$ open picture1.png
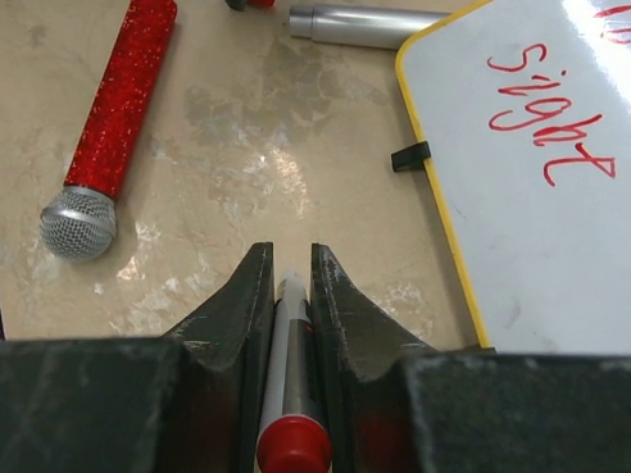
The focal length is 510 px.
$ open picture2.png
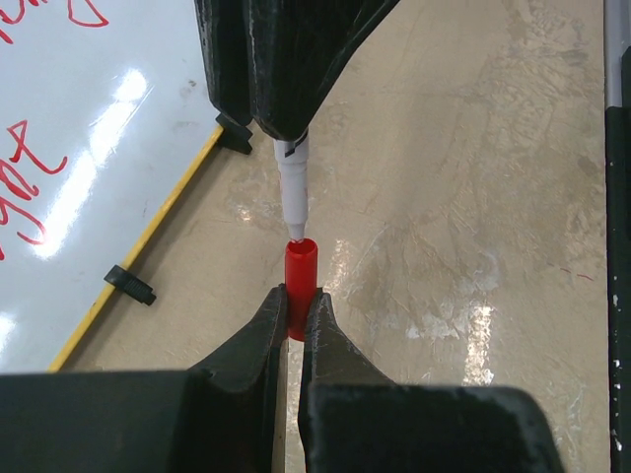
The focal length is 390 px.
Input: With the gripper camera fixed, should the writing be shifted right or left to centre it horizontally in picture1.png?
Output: Left.
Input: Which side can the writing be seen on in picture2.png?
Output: Left.
